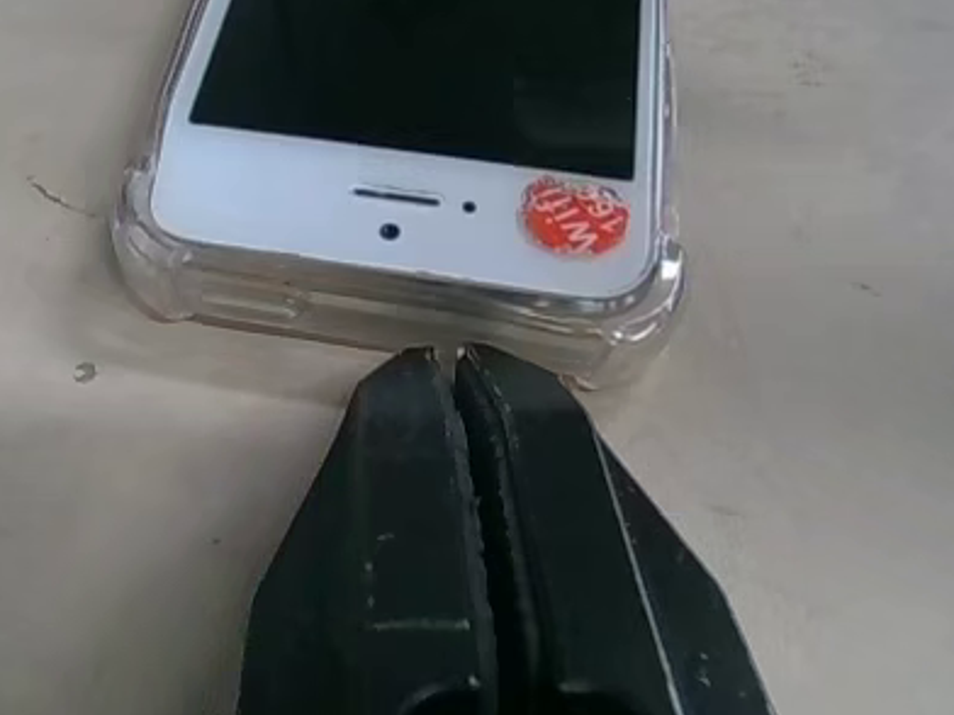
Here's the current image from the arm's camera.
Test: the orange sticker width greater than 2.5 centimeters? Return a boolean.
False

